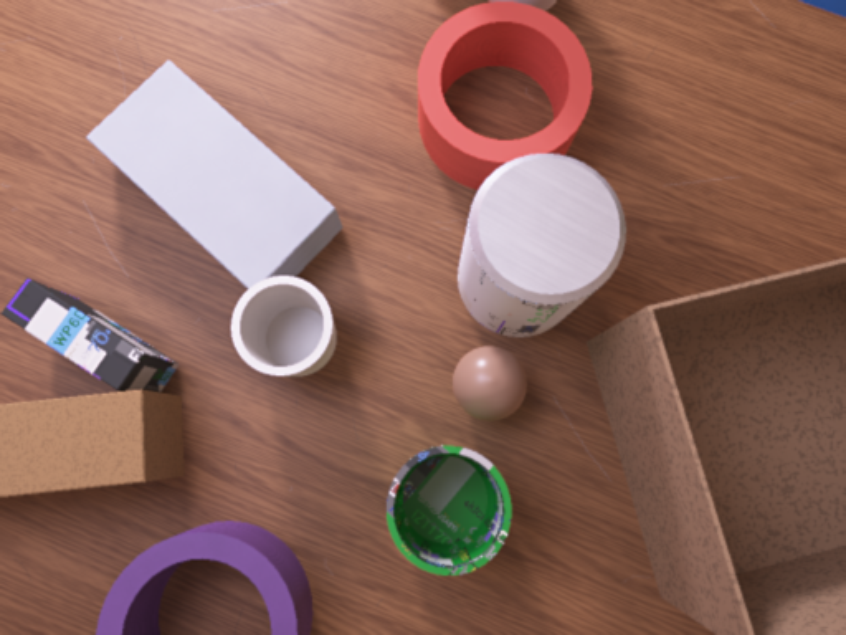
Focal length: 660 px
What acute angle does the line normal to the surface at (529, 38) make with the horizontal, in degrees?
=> Around 0 degrees
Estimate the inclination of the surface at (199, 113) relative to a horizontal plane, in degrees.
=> Around 0 degrees
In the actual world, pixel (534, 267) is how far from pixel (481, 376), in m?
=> Around 0.083 meters
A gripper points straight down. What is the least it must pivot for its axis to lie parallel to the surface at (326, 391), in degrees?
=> Around 90 degrees
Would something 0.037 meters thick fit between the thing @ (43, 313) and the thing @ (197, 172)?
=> Yep
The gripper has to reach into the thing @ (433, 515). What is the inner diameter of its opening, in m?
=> Around 0.056 meters
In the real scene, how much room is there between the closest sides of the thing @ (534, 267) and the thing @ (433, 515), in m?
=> Around 0.072 meters
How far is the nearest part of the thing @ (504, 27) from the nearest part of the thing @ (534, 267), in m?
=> Around 0.021 meters
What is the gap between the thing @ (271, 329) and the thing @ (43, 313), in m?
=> Around 0.047 meters
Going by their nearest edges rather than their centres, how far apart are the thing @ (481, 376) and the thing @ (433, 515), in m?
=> Around 0.019 meters
